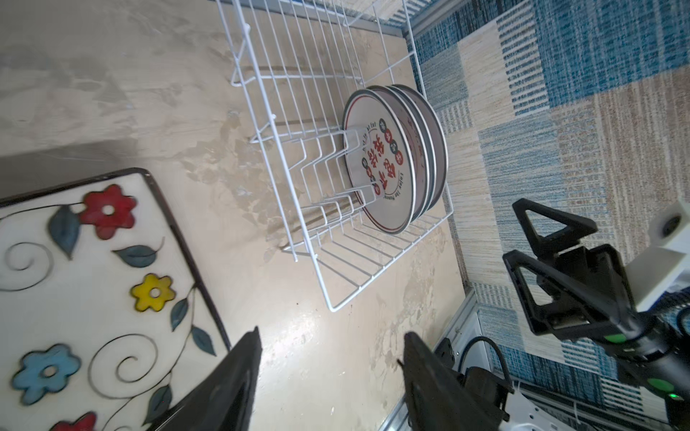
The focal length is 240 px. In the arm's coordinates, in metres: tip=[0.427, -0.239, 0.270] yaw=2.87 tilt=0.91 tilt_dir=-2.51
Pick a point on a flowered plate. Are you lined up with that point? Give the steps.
Flowered plate: at (116, 338)
Where the gripper would land, going straight down: (210, 292)
Offset right in the image ≈ -0.073 m
Offset up in the image ≈ -0.032 m
Image right, in the arm's axes = (cos(yaw), sin(yaw)) = (cos(2.87), sin(2.87)) = (-0.963, 0.268)
Image up, in the arm's axes = (-sin(yaw), cos(yaw)) = (-0.268, -0.963)
Move = offset right × image right + offset up × image up = -0.073 × (-0.963, 0.268) + (-0.032) × (-0.268, -0.963) = (0.079, 0.011) m
Target = tip + move = (0.427, -0.239) + (0.079, 0.011) = (0.506, -0.228) m
Length of the move = √(0.079² + 0.011²) = 0.080 m
Lined up (within 0.02 m)? 0.080 ≥ 0.02, so no
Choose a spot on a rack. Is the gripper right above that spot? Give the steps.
Rack: at (298, 75)
Where the gripper would land, going straight down: (210, 292)
Offset right in the image ≈ 0.106 m
Offset up in the image ≈ 0.311 m
Image right, in the arm's axes = (cos(yaw), sin(yaw)) = (cos(2.87), sin(2.87)) = (-0.963, 0.268)
Image up, in the arm's axes = (-sin(yaw), cos(yaw)) = (-0.268, -0.963)
Move = offset right × image right + offset up × image up = 0.106 × (-0.963, 0.268) + 0.311 × (-0.268, -0.963) = (-0.185, -0.271) m
Target = tip + move = (0.427, -0.239) + (-0.185, -0.271) = (0.242, -0.510) m
Length of the move = √((-0.185)² + (-0.271)²) = 0.328 m
Lined up (within 0.02 m)? 0.328 ≥ 0.02, so no
